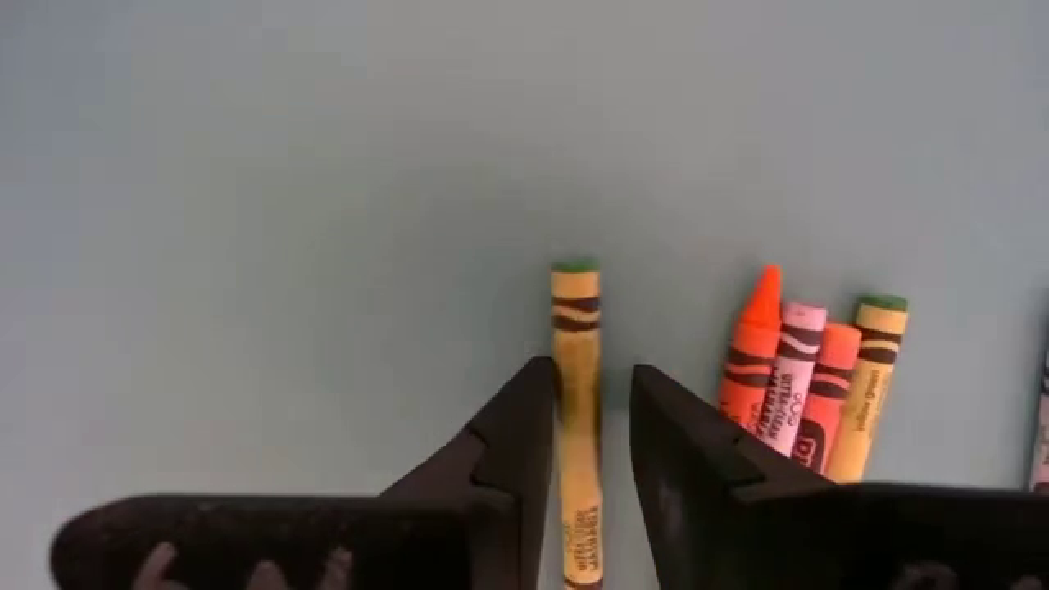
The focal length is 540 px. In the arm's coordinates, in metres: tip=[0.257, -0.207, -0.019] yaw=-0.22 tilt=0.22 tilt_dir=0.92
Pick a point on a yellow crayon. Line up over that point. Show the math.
Yellow crayon: at (576, 335)
Spot straight below the gripper: (583, 389)
Offset right in the image ≈ -0.004 m
Offset up in the image ≈ 0.014 m
Image right, in the arm's axes = (cos(yaw), sin(yaw)) = (cos(-0.22), sin(-0.22)) = (0.976, -0.218)
Image up, in the arm's axes = (-sin(yaw), cos(yaw)) = (0.218, 0.976)
Move = offset right × image right + offset up × image up = -0.004 × (0.976, -0.218) + 0.014 × (0.218, 0.976) = (-0.001, 0.015) m
Goal = tip + move = (0.257, -0.207) + (-0.001, 0.015) = (0.256, -0.192) m
Length of the move = √((-0.001)² + 0.015²) = 0.015 m
Already lined up (within 0.02 m)? 0.015 < 0.02, so yes
